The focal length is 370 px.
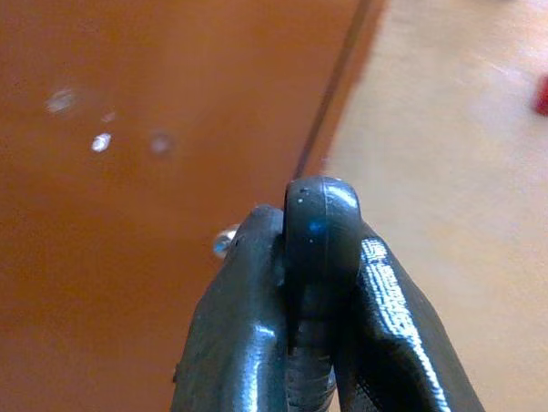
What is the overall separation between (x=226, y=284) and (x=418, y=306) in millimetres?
34

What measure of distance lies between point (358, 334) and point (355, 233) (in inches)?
0.69

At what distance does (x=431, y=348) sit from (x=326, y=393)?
36 millimetres

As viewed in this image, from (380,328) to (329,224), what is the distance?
1.9 centimetres

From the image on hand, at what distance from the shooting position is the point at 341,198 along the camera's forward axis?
7.0 centimetres

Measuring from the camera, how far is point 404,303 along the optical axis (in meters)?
0.063

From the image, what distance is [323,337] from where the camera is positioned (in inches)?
2.84

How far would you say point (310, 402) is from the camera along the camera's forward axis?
0.280 ft

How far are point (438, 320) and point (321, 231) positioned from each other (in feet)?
0.084

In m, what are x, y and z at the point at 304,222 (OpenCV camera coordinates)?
(0.005, 0.003, 0.066)

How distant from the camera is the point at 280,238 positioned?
73 millimetres

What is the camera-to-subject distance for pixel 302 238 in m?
0.066

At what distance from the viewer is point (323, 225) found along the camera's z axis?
6.5 cm

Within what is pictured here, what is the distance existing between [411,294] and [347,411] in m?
0.024

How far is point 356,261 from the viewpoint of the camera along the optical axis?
6.6cm

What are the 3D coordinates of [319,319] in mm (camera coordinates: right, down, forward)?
(8, 21, 69)

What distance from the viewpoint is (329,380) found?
0.082 meters

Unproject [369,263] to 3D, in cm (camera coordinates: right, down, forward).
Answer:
(1.8, 1.1, 7.0)
